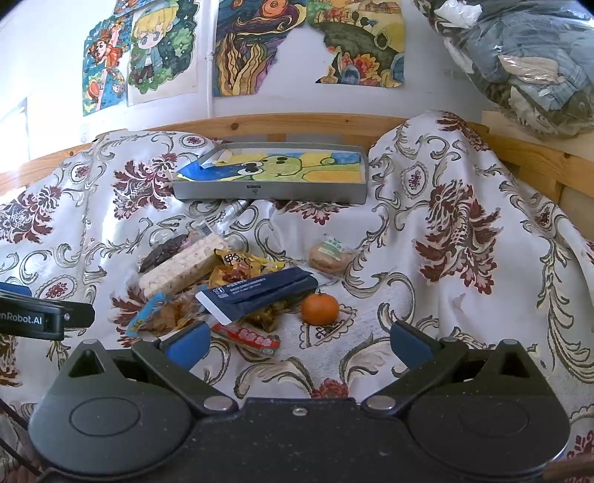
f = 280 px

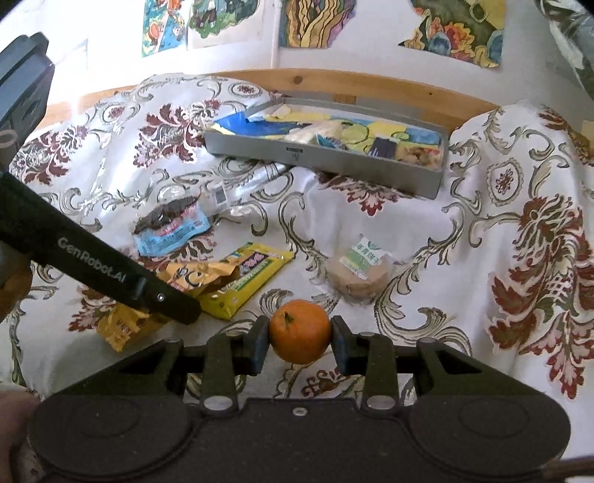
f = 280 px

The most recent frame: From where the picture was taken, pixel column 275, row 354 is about 7 in away.
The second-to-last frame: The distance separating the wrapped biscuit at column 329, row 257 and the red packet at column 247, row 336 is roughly 6 in.
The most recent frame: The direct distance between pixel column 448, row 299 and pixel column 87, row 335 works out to 11 in.
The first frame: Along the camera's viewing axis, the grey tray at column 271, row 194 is 17 in out.
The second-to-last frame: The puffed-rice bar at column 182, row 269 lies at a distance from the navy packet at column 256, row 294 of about 5 in.
